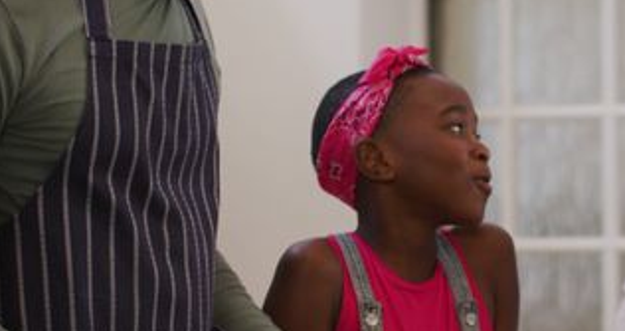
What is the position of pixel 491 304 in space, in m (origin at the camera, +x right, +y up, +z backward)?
(0.27, -0.21, -2.88)

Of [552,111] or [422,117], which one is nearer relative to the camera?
[422,117]

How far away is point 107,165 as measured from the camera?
208 centimetres

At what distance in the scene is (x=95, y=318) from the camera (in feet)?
6.86

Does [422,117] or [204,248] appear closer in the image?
[204,248]

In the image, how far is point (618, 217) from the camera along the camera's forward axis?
191 inches

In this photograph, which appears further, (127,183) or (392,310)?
(392,310)

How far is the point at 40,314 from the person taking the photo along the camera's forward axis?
2068 millimetres

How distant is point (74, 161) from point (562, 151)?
117 inches

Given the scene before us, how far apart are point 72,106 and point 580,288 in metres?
3.01

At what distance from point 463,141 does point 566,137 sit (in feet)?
6.68

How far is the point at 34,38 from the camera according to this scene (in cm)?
202

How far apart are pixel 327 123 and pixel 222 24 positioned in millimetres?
1715

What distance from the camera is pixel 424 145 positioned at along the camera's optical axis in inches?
114

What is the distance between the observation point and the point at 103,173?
6.80 ft

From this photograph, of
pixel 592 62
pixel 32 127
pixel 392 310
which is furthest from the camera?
pixel 592 62

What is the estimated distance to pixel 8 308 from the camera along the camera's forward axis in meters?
2.07

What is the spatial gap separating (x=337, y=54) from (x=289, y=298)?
6.32ft

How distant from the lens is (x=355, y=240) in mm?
2838

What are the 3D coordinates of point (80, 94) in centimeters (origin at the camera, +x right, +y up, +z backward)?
(-25, 8, -205)

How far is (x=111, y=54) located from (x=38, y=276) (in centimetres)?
25

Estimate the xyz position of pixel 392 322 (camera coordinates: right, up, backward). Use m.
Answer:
(0.11, -0.22, -2.73)

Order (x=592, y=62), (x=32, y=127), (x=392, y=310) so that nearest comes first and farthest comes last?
(x=32, y=127) → (x=392, y=310) → (x=592, y=62)
